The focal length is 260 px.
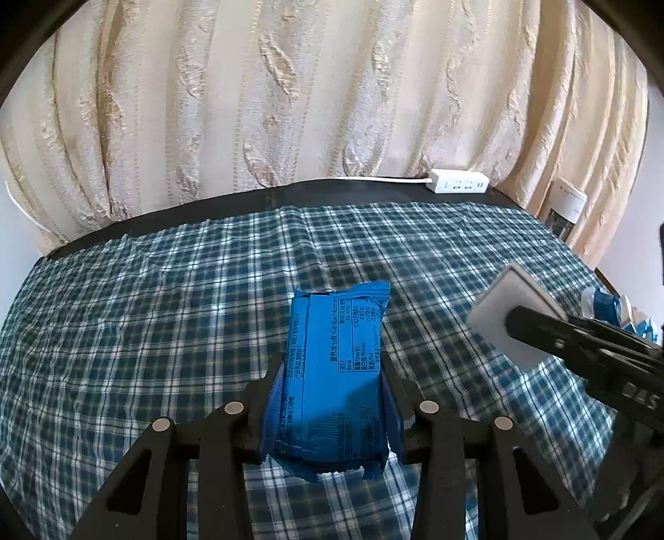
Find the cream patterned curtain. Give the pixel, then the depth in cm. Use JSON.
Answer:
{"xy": [291, 96], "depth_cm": 30.0}

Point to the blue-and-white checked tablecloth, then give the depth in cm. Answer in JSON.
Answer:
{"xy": [166, 332], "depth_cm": 20.5}

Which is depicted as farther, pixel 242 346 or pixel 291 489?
pixel 242 346

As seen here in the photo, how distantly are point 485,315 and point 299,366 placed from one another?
0.116 m

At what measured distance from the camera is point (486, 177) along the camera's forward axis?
498 millimetres

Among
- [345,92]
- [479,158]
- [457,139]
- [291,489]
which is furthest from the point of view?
[479,158]

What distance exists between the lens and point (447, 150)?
0.445 m

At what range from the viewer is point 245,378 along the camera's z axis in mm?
184

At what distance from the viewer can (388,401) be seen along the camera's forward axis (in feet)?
0.295

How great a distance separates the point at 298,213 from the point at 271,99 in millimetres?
191

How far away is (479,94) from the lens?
0.343 meters

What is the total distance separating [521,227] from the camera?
0.417m

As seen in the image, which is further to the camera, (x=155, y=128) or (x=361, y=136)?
(x=361, y=136)

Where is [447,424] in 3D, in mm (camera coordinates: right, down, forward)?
(36, 42, 67)

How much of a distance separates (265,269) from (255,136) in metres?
0.239

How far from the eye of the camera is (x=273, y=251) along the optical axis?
0.963 feet

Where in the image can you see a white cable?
(394,180)

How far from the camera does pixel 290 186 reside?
42.1 centimetres

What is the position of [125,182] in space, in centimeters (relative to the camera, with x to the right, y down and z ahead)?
(-35.1, -18.5, 29.5)

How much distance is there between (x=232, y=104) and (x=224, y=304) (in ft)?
0.984
